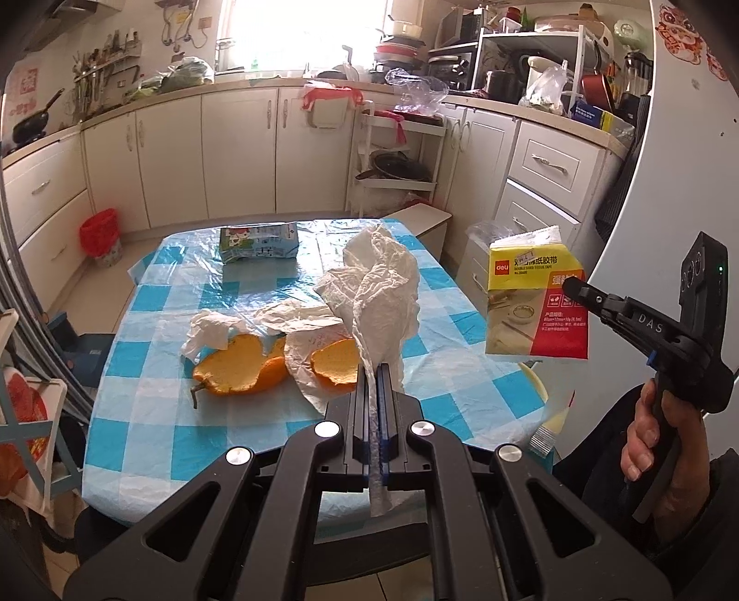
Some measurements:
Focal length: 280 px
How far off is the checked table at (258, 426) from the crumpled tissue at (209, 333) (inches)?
4.0 inches

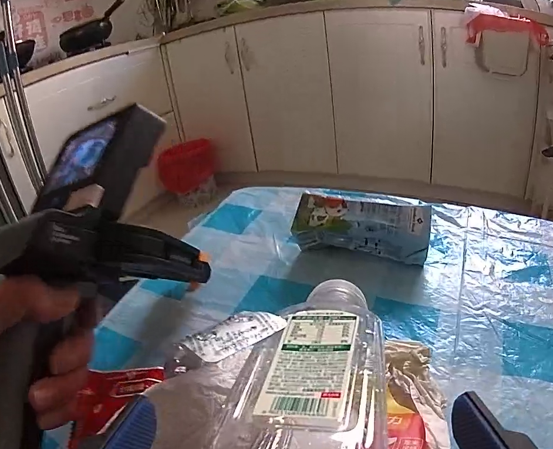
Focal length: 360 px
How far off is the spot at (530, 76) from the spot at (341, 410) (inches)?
49.7 inches

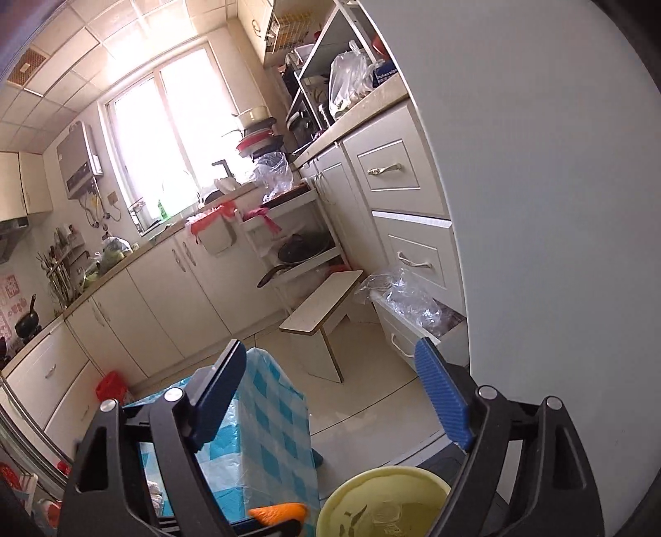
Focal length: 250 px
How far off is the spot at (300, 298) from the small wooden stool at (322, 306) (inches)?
13.2 inches

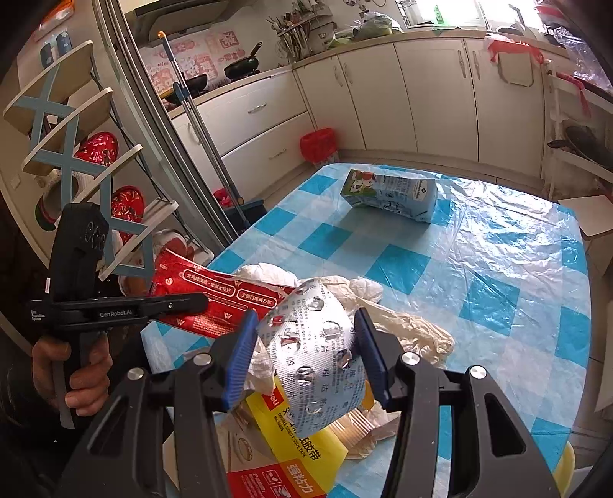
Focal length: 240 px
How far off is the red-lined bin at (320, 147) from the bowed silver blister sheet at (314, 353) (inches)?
57.9 inches

